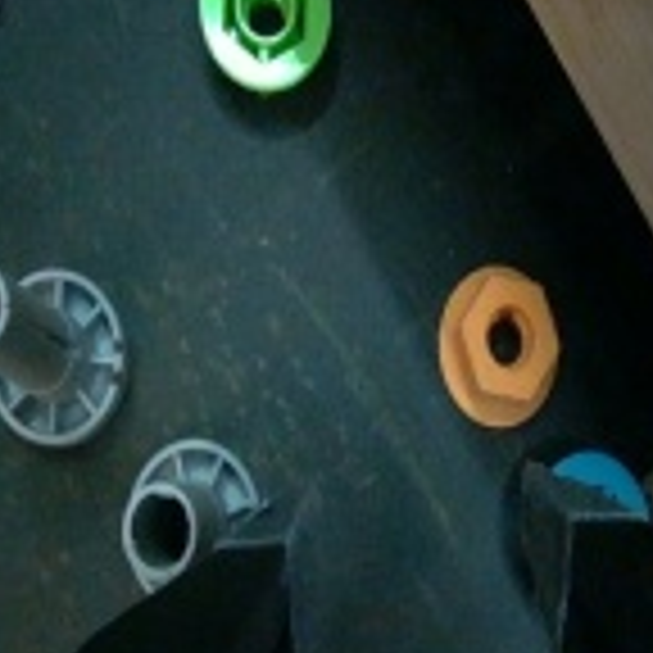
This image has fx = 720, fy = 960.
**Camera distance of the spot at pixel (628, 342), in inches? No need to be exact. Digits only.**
8

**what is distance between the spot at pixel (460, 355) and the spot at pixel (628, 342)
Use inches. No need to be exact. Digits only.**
2

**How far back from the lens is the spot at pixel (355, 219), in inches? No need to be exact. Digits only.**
8

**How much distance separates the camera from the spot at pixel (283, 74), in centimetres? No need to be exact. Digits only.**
19

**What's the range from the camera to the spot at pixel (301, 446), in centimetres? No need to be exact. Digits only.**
19

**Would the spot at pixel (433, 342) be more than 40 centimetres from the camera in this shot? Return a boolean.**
False

